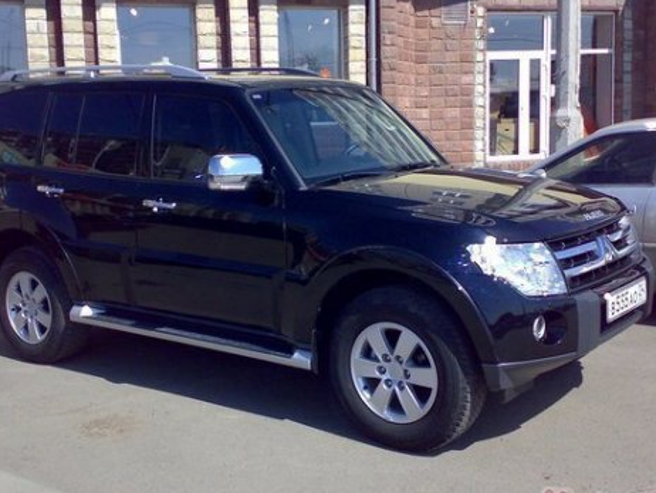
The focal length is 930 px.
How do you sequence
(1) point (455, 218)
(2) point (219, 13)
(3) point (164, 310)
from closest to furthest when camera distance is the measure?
1. (1) point (455, 218)
2. (3) point (164, 310)
3. (2) point (219, 13)

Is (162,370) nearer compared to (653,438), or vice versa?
(653,438)

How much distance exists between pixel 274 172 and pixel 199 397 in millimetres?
1498

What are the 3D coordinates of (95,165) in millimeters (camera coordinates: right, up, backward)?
(-1484, 517, -5904)

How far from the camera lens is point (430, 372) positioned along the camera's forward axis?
14.9 ft

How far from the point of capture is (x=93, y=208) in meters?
5.80

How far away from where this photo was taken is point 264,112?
528 centimetres

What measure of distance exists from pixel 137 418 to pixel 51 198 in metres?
1.67

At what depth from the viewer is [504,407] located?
5271mm

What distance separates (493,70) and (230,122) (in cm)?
1217

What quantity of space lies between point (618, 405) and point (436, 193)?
5.30 feet

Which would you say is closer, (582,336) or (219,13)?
(582,336)

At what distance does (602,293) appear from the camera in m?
4.71

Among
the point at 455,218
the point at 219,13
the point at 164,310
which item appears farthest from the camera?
the point at 219,13

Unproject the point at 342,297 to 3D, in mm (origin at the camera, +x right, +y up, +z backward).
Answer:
(77, -265, -4835)

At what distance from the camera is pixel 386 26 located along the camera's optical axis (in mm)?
15454

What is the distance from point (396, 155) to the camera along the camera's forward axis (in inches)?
226

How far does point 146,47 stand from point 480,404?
11.4 m

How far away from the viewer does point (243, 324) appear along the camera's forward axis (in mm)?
5193

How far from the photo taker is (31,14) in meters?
13.7

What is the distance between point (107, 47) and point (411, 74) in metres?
5.19

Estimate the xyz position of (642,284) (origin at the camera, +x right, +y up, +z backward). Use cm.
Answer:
(173, -21, -514)

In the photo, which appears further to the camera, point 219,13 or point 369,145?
point 219,13
